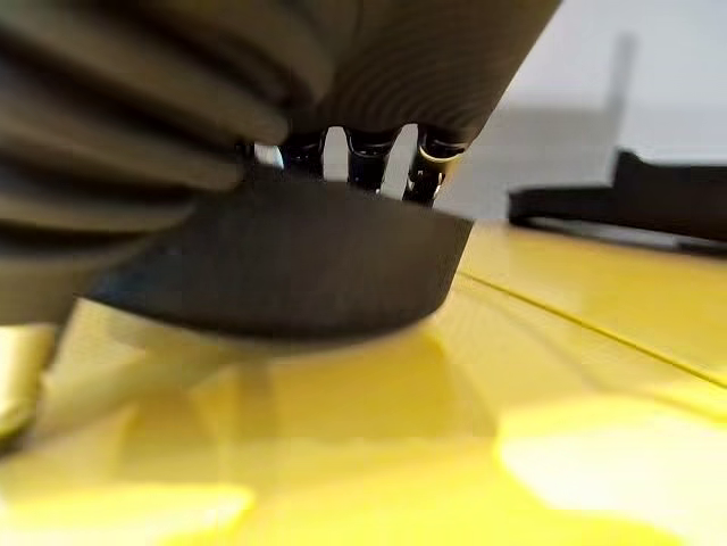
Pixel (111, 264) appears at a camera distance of 6.7 cm.
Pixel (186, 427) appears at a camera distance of 9.5 cm.
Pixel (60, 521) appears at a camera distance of 7.1 cm.
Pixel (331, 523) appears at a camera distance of 7.1 cm.
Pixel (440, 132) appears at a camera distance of 10.0 cm.
